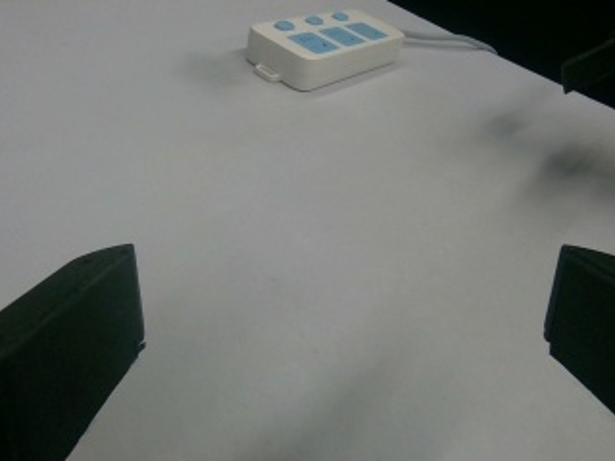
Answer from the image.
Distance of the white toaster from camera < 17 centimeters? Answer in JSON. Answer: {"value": null}
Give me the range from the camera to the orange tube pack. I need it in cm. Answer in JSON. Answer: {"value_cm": null}
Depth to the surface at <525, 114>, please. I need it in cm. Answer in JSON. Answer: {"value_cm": 41.2}
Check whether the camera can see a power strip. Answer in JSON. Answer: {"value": true}
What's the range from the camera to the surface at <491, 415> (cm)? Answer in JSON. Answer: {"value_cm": 17.3}
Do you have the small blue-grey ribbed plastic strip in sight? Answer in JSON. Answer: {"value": false}
